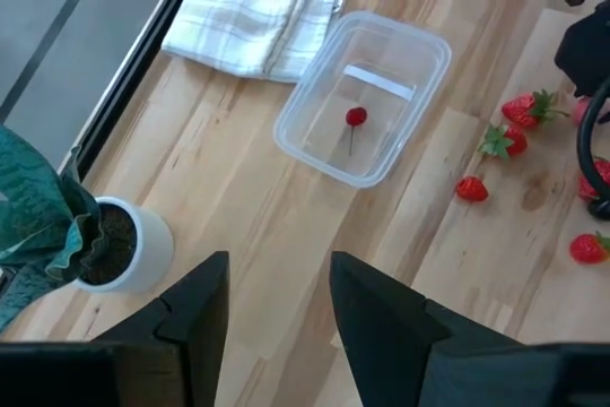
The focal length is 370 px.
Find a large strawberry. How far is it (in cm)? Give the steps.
Pixel: (528, 111)
Edge pixels: (528, 92), (538, 123)
Size in the image = √((538 − 528)² + (123 − 92)²) = 33 px
Physical size ≈ 3.3 cm
Depth = focal length × physical size / size in the image = 370 × 3.3 / 33 = 37.0 cm
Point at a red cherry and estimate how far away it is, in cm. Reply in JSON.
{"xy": [357, 114], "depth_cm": 39.7}
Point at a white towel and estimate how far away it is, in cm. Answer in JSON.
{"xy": [254, 39], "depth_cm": 43.7}
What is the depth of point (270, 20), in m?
0.439
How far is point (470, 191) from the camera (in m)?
0.357
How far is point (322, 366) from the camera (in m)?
0.366
